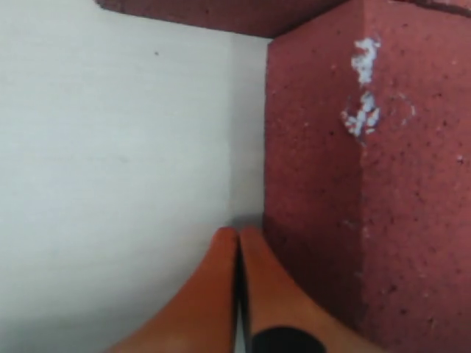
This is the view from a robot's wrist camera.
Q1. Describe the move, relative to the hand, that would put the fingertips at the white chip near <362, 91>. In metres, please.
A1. right by 0.030 m, up by 0.056 m, back by 0.009 m

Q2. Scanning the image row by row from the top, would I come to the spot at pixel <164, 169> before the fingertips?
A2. yes

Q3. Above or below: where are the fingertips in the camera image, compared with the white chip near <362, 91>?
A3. below

